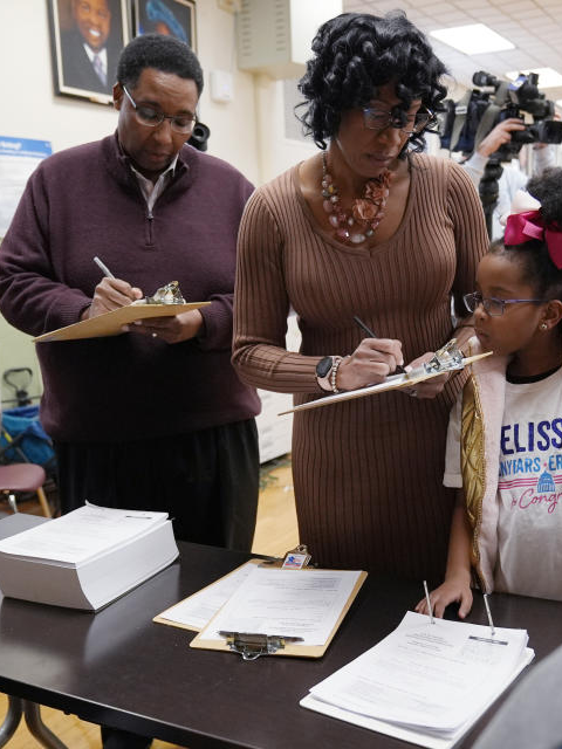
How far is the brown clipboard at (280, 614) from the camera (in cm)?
109.0
